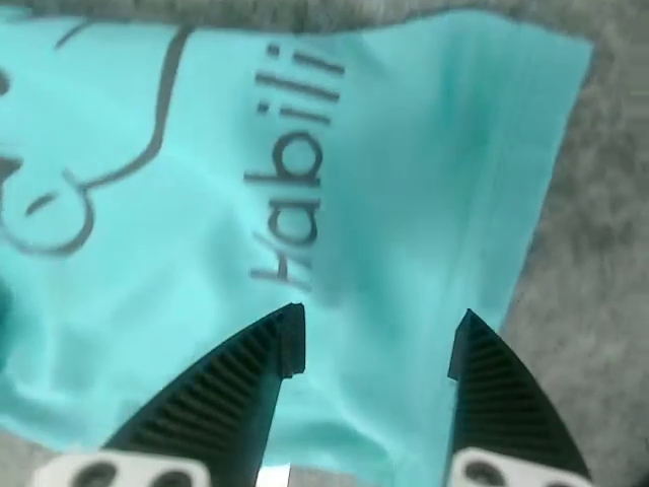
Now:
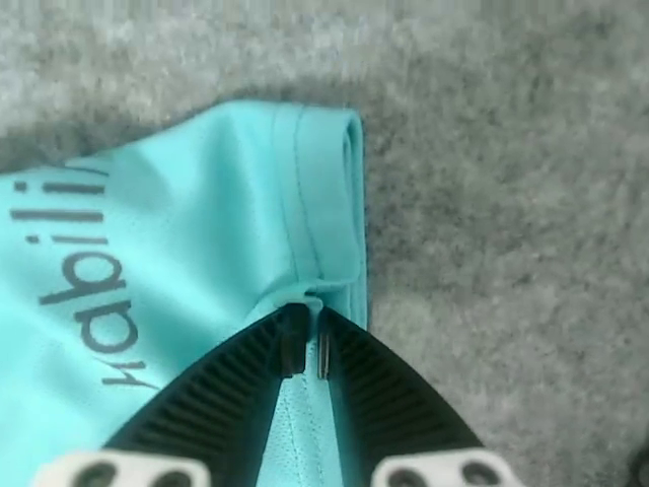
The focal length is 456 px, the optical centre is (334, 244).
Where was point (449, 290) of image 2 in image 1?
[598, 232]
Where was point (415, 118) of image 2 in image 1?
[625, 59]
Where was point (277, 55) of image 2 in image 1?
out of view
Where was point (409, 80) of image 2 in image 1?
[631, 22]
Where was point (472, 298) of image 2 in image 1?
[616, 245]
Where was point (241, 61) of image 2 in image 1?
out of view
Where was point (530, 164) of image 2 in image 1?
out of view
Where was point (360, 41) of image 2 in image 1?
out of view
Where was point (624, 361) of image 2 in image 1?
out of view
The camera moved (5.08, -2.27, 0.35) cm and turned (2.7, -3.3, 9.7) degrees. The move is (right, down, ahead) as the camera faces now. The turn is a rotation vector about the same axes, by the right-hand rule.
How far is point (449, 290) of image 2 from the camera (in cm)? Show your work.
In image 1: (598, 232)
Lens distortion: small
Without the rotation = (598, 232) rotated by (-2.7, 3.3, -9.7) degrees = (629, 205)
Disparity in x = 629 - 449 = 180 px
Pixels from centre = 629 - 334 = 295 px
Depth = (focal length * move right - pixels from centre * move ahead) / disparity = (456 * 5.08 - 295 * 0.35) / 180 = (2316.48 - 103.25) / 180 = 2213.23 / 180 = 12.3 cm
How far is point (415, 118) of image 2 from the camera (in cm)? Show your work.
In image 1: (625, 59)
Lens distortion: small
Without the rotation = (625, 59) rotated by (-2.7, 3.3, -9.7) degrees = (622, 28)
Disparity in x = 622 - 415 = 207 px
Pixels from centre = 622 - 334 = 288 px
Depth = (focal length * move right - pixels from centre * move ahead) / disparity = (456 * 5.08 - 288 * 0.35) / 207 = (2316.48 - 100.8) / 207 = 2215.68 / 207 = 10.7 cm
